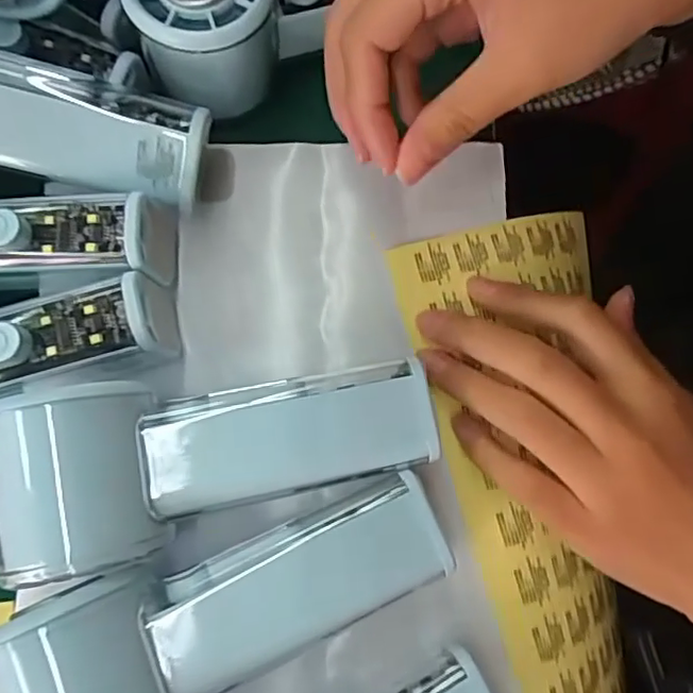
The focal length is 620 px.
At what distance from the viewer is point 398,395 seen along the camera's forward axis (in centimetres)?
22.4

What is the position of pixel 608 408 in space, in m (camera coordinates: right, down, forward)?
(0.095, 0.023, 0.221)

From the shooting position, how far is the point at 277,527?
0.720ft

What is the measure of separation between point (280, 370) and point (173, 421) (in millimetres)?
54

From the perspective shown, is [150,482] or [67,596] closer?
[67,596]

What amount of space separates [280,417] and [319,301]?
0.061 metres

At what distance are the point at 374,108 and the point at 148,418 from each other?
133 millimetres

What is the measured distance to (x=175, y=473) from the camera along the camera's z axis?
213mm

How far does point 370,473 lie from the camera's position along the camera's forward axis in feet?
0.734

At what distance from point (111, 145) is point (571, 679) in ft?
0.879

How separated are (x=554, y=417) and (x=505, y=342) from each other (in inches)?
1.27

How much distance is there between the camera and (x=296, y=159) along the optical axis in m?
0.271

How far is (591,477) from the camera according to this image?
21.8cm

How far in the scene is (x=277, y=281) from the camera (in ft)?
0.861

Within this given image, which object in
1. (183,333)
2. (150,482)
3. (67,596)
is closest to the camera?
(67,596)

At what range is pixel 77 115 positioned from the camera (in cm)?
22.5

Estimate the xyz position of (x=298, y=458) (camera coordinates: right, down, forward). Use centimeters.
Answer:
(-1.7, 4.0, 22.1)

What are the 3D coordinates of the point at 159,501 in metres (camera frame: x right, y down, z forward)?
(-0.063, 0.053, 0.211)

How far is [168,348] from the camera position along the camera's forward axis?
0.254m

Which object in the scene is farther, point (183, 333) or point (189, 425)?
point (183, 333)

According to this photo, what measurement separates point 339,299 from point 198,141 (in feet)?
0.271

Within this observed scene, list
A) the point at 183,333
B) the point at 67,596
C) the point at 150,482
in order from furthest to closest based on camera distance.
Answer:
the point at 183,333 → the point at 150,482 → the point at 67,596
